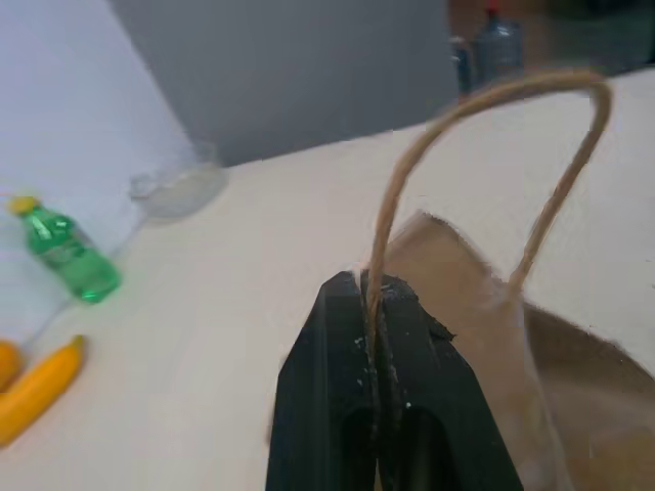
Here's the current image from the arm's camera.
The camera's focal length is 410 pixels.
Operator: Along the viewing direction, how far away is the point at column 20, row 350?
[A] 86 centimetres [B] 51 centimetres
Robot: B
Operator: In this picture, how far from the camera is the point at column 86, row 311?
[A] 558 centimetres [B] 54 centimetres [C] 256 centimetres [D] 117 centimetres
Robot: B
Operator: From where this photo was taken, how far away is the point at column 359, row 307?
[A] 34 centimetres [B] 7 centimetres [C] 3 centimetres [D] 16 centimetres
Robot: B
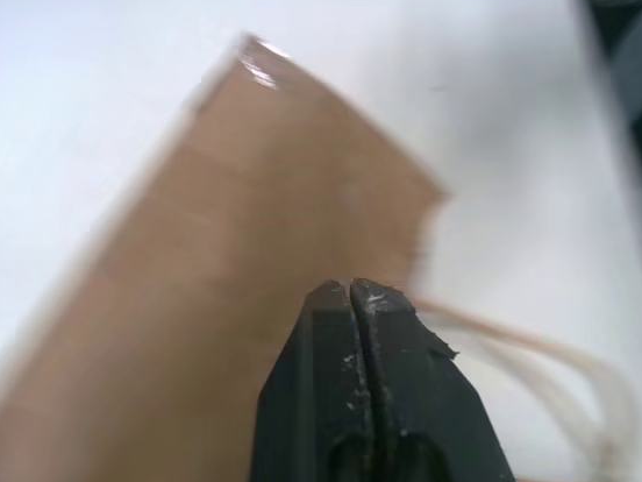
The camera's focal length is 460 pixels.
Operator: Along the viewing direction, how far away is the point at column 468, row 392?
[A] 6 centimetres [B] 12 centimetres [C] 23 centimetres
Robot: A
Operator: In this picture, how far from the camera is the point at column 404, row 334?
[A] 15 centimetres [B] 3 centimetres [C] 33 centimetres [D] 7 centimetres
Robot: D
Operator: From where this photo was taken, how far away is the point at column 569, row 402?
[A] 4 centimetres [B] 19 centimetres [C] 2 centimetres [D] 9 centimetres
Robot: B
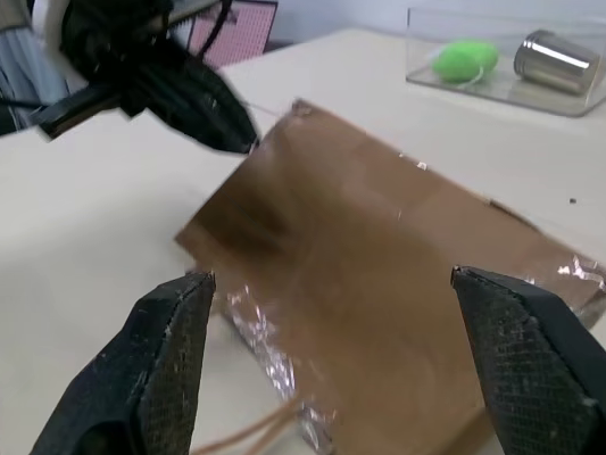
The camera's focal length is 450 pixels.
Operator: Along the viewing direction, how far away is the point at column 191, row 63?
[A] 32 centimetres [B] 22 centimetres
Robot: B
Operator: In this picture, how far from the camera is the point at column 272, row 207?
[A] 24 centimetres [B] 41 centimetres
Robot: A
Operator: From where this photo was taken, how far away is the point at column 467, row 56?
[A] 59 centimetres [B] 36 centimetres
Robot: A
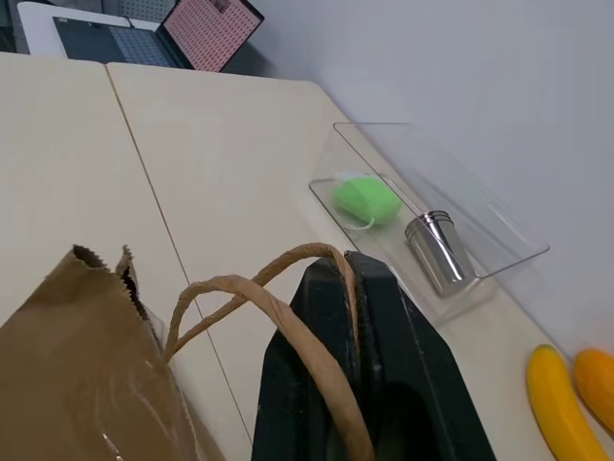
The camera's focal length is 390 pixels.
Operator: Along the viewing direction, how far away is the point at column 535, row 293?
[A] 148 centimetres [B] 253 centimetres [C] 87 centimetres [D] 51 centimetres
Robot: D
Operator: In this picture, how far from the camera is the point at column 182, row 35?
[A] 771 centimetres [B] 199 centimetres [C] 392 centimetres [D] 101 centimetres
Robot: D
Operator: From where this photo was taken, how far away is the point at column 376, row 121?
[A] 25 centimetres [B] 42 centimetres [C] 69 centimetres [D] 114 centimetres
Robot: C
